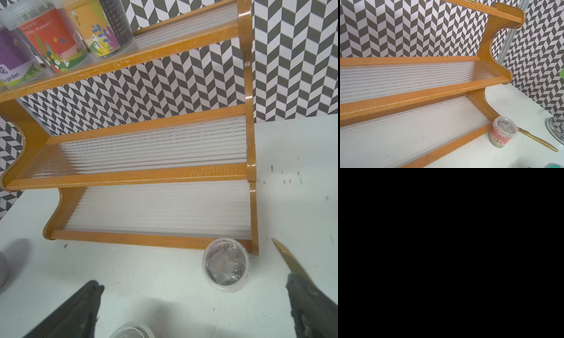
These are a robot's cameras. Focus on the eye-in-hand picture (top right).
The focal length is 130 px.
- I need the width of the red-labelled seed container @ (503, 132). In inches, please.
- 3.4in
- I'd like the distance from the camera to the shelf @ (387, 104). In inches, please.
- 7.7in
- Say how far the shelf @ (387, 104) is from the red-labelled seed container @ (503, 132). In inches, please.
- 11.4in
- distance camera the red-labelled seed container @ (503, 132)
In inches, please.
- 13.9in
